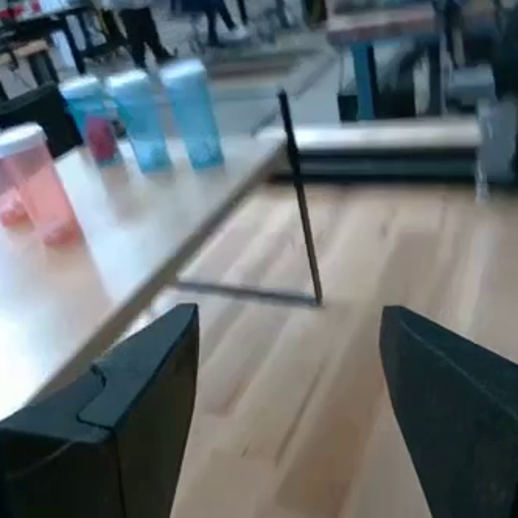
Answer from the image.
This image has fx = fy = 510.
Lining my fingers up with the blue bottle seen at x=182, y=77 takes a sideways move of 55 mm left.
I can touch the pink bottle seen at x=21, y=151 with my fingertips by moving 129 mm left, 12 mm up and 158 mm forward.
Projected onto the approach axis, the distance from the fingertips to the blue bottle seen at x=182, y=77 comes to 229 mm.
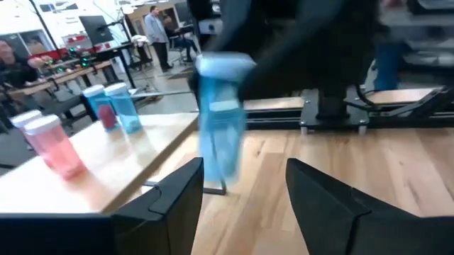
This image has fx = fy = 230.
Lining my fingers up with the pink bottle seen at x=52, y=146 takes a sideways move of 178 mm left.
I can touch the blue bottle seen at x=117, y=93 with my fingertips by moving 148 mm left, 1 mm up and 184 mm forward.
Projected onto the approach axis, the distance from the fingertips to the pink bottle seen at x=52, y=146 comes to 102 mm.
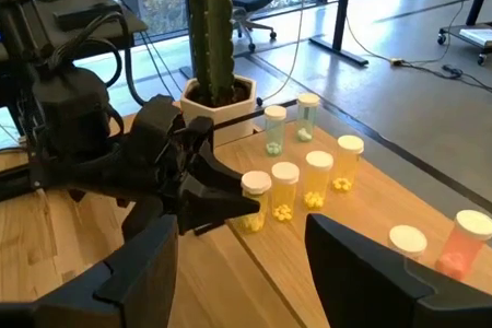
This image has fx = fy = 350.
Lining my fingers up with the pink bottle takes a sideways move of 193 mm right.
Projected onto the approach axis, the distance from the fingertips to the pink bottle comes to 143 mm.
